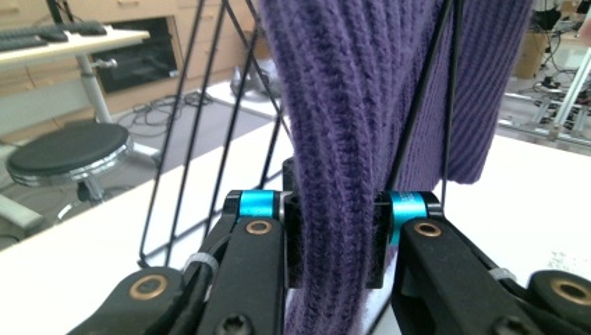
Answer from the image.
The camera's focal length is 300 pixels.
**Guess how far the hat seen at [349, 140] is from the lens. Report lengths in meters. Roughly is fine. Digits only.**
0.07

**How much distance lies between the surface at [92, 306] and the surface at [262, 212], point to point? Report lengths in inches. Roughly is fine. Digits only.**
7

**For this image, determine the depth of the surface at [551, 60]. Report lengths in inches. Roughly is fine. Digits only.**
102

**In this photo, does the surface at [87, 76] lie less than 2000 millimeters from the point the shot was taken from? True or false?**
True.

